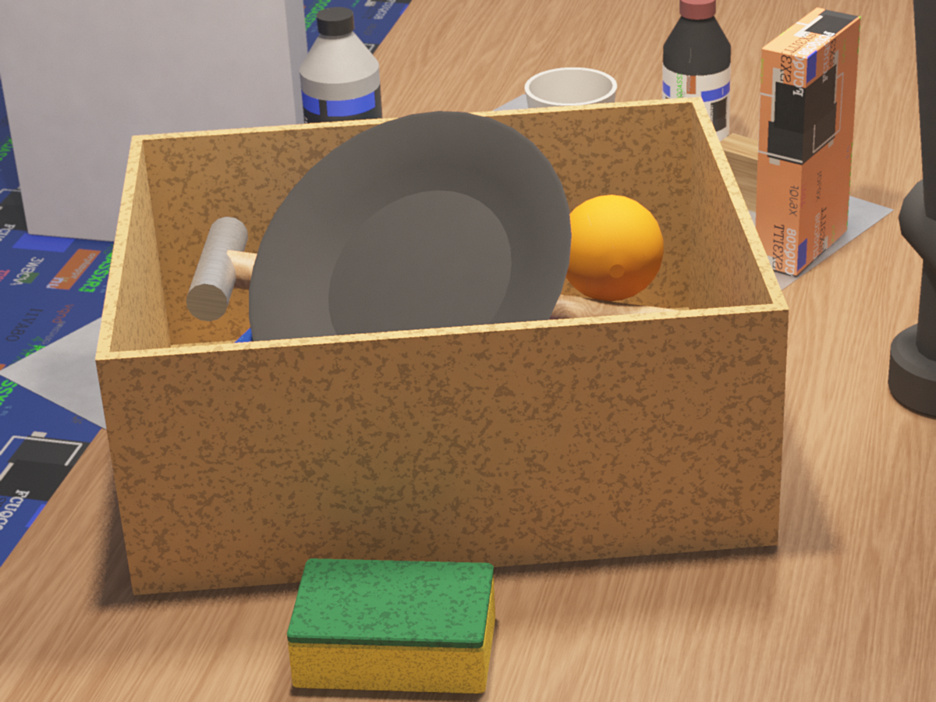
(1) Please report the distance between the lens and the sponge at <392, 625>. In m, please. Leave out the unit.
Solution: 1.14
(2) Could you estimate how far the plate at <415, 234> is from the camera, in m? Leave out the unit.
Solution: 1.31
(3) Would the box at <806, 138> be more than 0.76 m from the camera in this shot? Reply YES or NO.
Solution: YES
